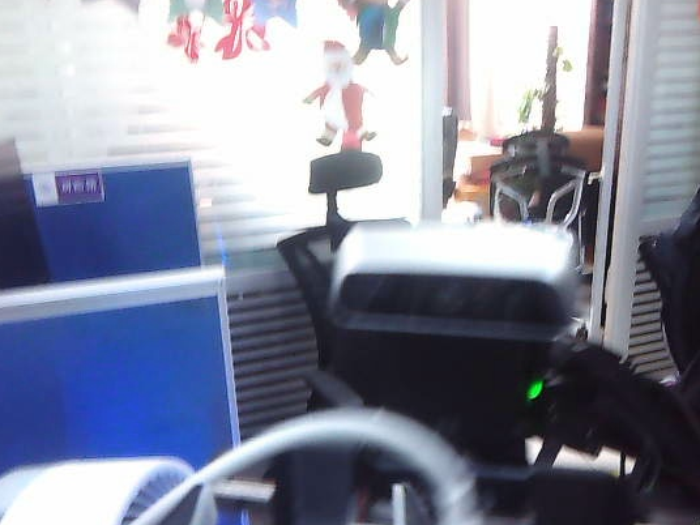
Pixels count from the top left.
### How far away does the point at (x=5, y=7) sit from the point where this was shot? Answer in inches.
I'd say 62.0 in.

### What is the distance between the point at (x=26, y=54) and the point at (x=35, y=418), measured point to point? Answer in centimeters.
I get 131.2 cm.

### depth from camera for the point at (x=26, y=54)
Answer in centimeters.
It's about 161.6 cm away.

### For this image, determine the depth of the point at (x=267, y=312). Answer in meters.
It's 1.943 m away.

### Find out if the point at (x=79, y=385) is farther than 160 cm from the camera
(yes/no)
No.

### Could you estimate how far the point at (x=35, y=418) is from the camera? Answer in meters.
The camera is 0.664 m from the point at (x=35, y=418).

